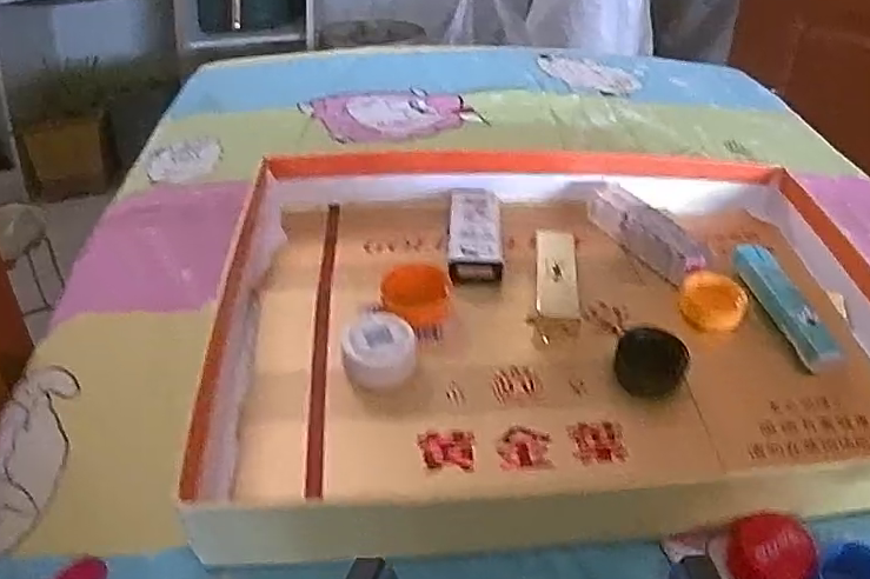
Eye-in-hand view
Working rightmost-first in the camera view, which should be grasped before the other, the white cap near (378, 344) or the red cap near (770, 551)?
(A) the red cap (B) the white cap
A

If the red cap near (770, 551) were knocked directly away from the white cap near (378, 344), would it slide toward the right or left edge of the picture?
(A) right (B) left
A

